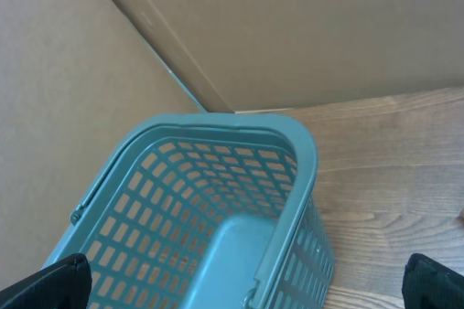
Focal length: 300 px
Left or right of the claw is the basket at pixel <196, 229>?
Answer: left
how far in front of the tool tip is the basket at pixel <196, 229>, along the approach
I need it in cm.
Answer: approximately 35.2 cm
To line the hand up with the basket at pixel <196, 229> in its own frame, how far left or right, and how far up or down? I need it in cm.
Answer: left 7.8 cm; down 26.3 cm
